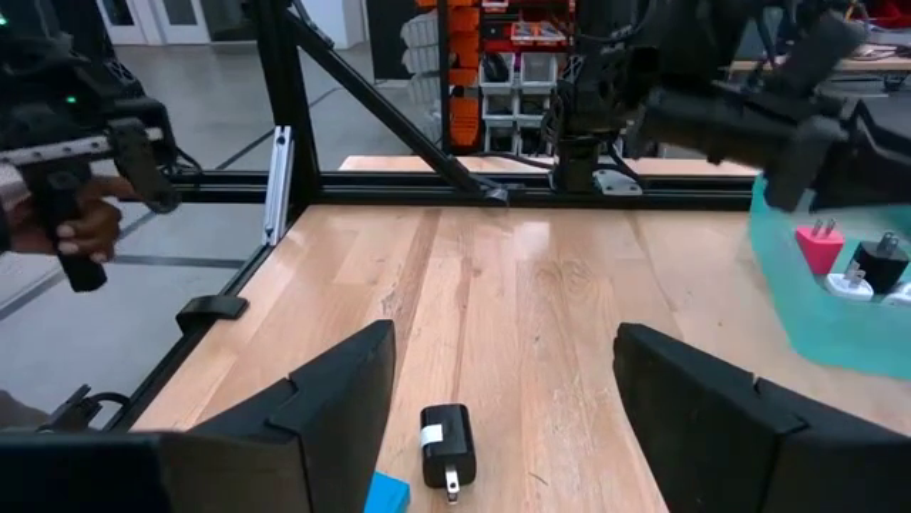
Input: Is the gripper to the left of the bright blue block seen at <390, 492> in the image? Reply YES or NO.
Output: NO.
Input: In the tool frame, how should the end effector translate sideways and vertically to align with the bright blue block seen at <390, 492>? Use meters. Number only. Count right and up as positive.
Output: [-0.049, -0.162]
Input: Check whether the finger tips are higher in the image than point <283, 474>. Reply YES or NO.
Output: YES.
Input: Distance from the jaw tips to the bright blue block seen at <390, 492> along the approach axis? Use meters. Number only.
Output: 0.102
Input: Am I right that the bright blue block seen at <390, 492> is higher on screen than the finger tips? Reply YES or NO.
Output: NO.
